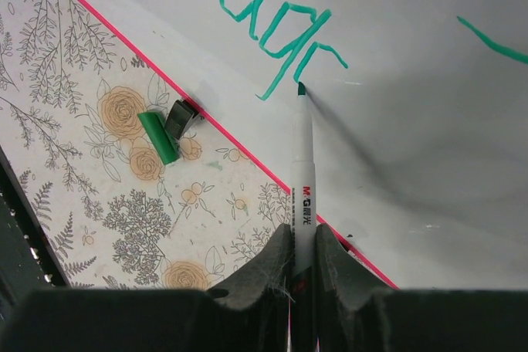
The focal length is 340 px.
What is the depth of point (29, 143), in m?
0.268
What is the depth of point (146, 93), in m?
0.250
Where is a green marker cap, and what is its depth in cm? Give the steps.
Location: (151, 120)
Edge pixels: (147, 112), (173, 160)
Size in pixels = √((173 − 147)² + (160 − 112)²) = 55 px
Actual size ≈ 3.9 cm
Distance = focal length × actual size ÷ size in pixels = 340 × 3.9 ÷ 55 = 24.1 cm
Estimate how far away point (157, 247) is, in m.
0.283
